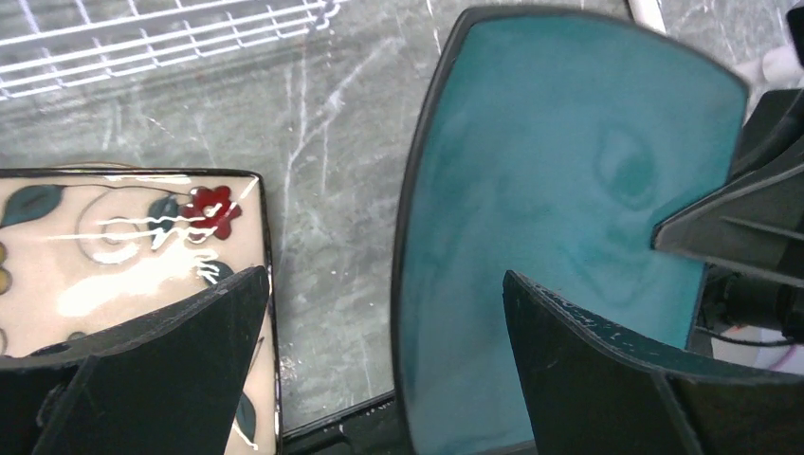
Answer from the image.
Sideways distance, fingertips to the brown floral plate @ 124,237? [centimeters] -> 17.9cm left
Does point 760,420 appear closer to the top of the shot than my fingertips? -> no
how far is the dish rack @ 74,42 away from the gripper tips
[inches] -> 11.9in
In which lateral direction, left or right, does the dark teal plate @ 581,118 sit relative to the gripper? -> right
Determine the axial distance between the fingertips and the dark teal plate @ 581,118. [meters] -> 0.058m
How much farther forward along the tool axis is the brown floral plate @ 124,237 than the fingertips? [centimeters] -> 8.5cm
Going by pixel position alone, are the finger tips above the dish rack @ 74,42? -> no
